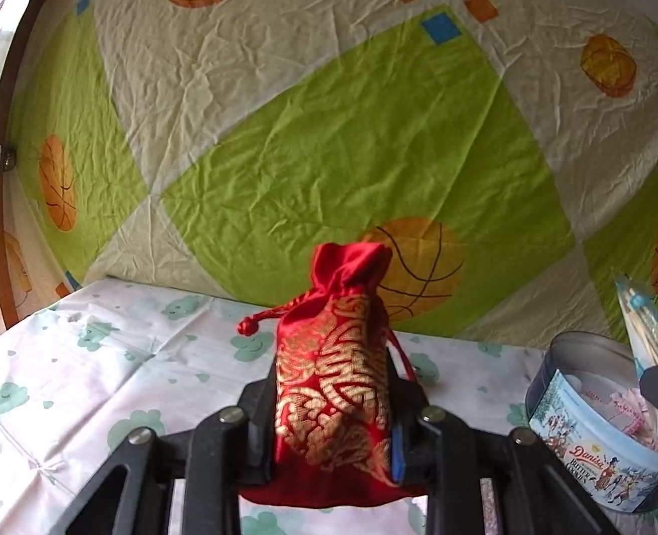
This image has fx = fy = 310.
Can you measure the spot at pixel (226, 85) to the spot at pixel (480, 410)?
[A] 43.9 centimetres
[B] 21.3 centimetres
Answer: A
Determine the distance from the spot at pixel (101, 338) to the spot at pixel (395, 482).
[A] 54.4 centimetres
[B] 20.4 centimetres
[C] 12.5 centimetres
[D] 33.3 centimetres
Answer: D
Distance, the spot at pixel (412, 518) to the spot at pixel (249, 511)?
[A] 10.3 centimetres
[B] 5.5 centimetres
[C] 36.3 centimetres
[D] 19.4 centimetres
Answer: A
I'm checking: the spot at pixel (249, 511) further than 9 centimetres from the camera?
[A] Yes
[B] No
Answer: A
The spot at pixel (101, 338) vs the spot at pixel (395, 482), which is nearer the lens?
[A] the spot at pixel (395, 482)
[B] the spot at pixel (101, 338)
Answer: A
